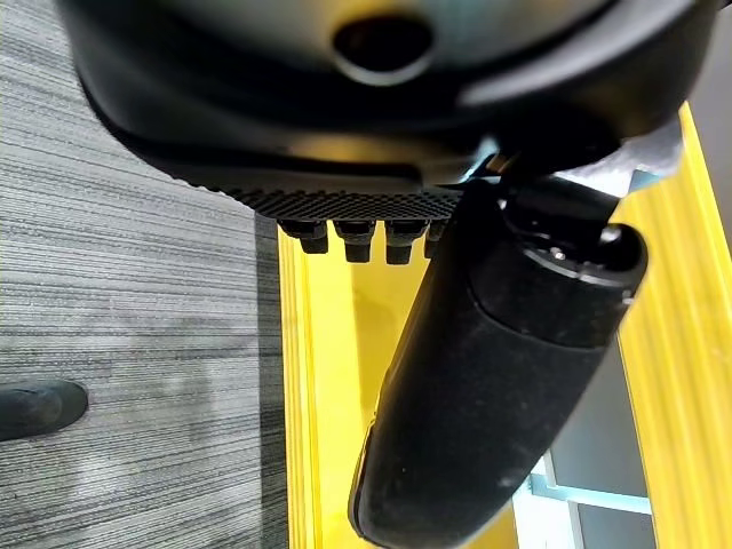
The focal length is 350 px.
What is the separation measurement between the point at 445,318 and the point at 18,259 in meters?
0.59

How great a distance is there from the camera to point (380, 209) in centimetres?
7.9

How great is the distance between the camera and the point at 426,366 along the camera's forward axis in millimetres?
70

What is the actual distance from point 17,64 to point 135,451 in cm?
55.6

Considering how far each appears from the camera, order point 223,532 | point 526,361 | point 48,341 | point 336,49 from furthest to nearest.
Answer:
point 223,532 → point 48,341 → point 526,361 → point 336,49

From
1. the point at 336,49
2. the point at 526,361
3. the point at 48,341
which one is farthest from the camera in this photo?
the point at 48,341

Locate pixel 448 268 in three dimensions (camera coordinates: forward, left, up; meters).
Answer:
(0.066, -0.013, 0.004)

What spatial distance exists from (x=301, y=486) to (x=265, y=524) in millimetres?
194

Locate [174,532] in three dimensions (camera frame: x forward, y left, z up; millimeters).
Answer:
(470, 286, -332)

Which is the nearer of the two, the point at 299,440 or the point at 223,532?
the point at 299,440

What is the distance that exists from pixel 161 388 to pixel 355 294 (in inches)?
11.94

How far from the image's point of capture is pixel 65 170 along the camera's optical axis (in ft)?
1.55

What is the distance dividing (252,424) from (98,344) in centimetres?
24.1

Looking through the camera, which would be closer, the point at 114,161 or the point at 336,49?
the point at 336,49

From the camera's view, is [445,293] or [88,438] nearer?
[445,293]

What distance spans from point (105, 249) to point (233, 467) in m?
0.37

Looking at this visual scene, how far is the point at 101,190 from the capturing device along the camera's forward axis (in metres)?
0.49

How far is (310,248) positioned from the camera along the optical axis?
147 mm

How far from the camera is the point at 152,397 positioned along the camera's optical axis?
481 millimetres

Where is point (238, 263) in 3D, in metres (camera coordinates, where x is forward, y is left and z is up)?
(0.586, 0.246, 0.044)

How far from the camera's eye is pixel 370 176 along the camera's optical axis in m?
0.06

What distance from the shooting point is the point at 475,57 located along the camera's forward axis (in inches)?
1.69

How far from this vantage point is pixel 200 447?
504mm
